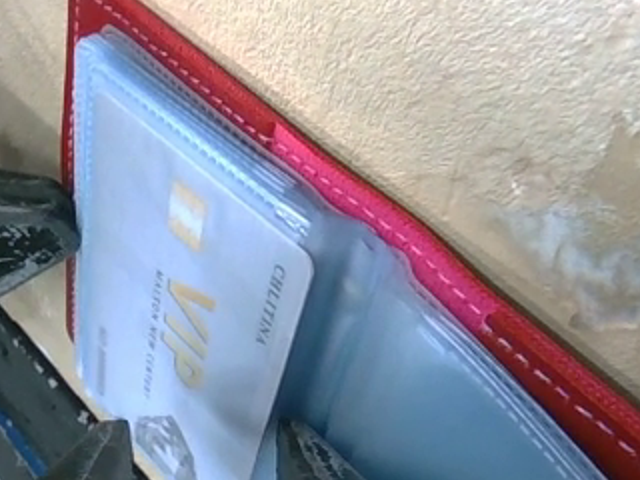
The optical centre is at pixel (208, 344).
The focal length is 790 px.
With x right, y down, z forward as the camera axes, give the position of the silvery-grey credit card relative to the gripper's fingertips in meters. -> (-0.001, -0.031, -0.011)
